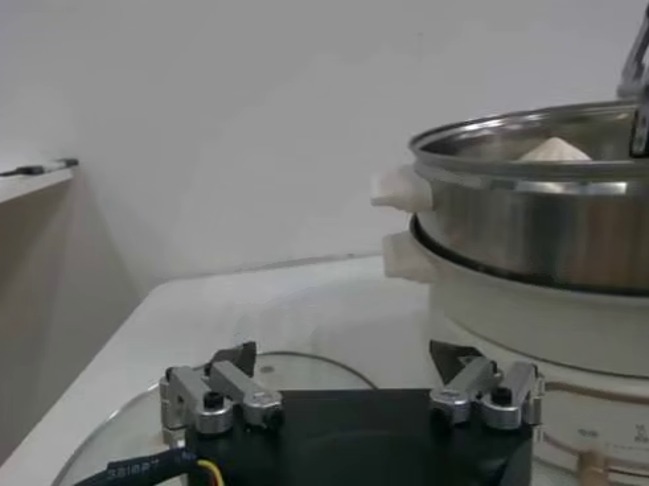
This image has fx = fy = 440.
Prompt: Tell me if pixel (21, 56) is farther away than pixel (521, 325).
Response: yes

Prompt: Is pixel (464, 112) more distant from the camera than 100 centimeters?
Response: no

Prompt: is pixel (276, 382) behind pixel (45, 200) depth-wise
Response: no

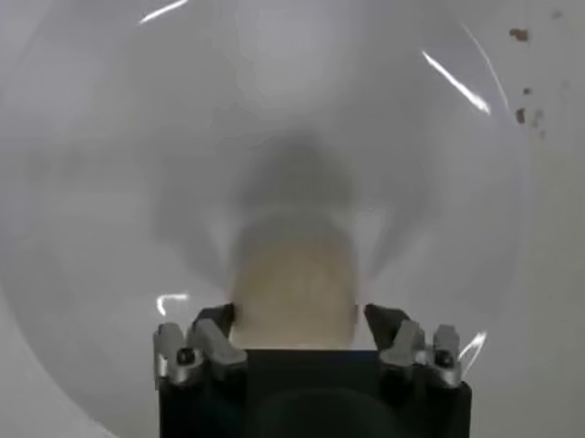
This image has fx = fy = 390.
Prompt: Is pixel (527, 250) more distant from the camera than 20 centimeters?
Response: yes

